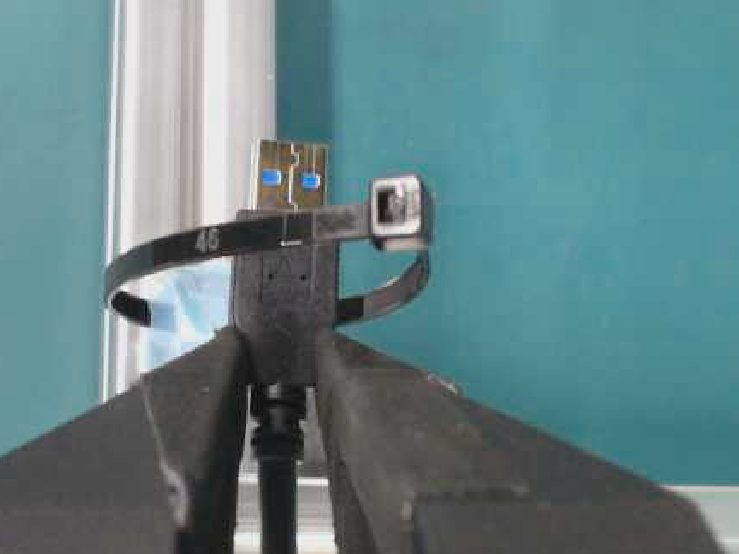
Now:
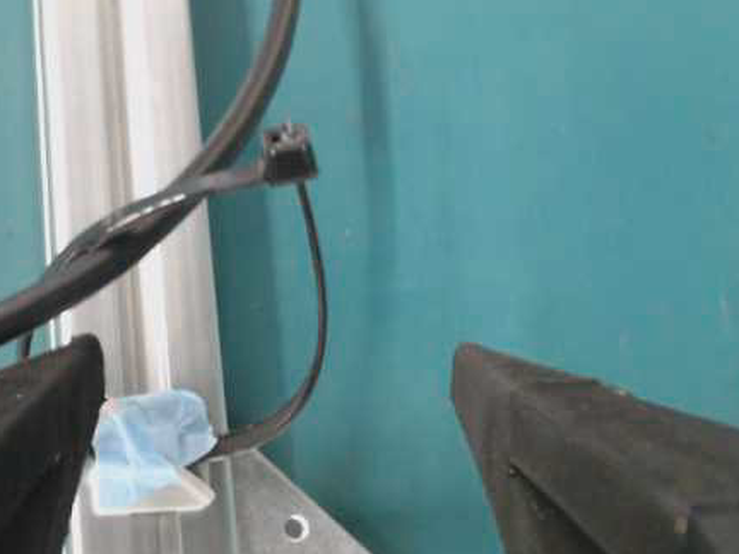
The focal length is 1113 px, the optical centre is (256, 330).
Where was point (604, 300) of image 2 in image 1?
[661, 235]
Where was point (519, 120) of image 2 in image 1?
[591, 49]
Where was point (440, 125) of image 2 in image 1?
[511, 46]
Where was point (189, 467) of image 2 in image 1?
hidden
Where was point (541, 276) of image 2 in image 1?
[599, 205]
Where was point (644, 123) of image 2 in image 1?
[717, 65]
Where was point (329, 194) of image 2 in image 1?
[394, 102]
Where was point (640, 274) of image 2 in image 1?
[700, 213]
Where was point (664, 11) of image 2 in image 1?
out of view
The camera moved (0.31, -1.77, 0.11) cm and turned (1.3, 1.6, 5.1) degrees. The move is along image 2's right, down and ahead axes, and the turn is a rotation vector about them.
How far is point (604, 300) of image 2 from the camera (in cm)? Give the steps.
Match in image 1: (661, 235)
Lens distortion: small
Without the rotation = (661, 235) rotated by (-1.3, -1.6, -5.1) degrees = (617, 227)
Parallax in y = 227 − 300 = -73 px
Pixels from centre = 227 − 330 = -103 px
Depth = (focal length × move down − pixels from centre × move ahead) / parallax = (1113 × (-1.77) − (-103) × 0.11) / (-73) = (-1970.01 − (-11.33)) / (-73) = -1958.68 / (-73) = 26.8 cm
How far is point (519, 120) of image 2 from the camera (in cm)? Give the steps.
Match in image 1: (591, 49)
Lens distortion: small
Without the rotation = (591, 49) rotated by (-1.3, -1.6, -5.1) degrees = (531, 51)
Parallax in y = 51 − 120 = -69 px
Pixels from centre = 51 − 330 = -279 px
Depth = (focal length × move down − pixels from centre × move ahead) / parallax = (1113 × (-1.77) − (-279) × 0.11) / (-69) = (-1970.01 − (-30.69)) / (-69) = -1939.32 / (-69) = 28.1 cm
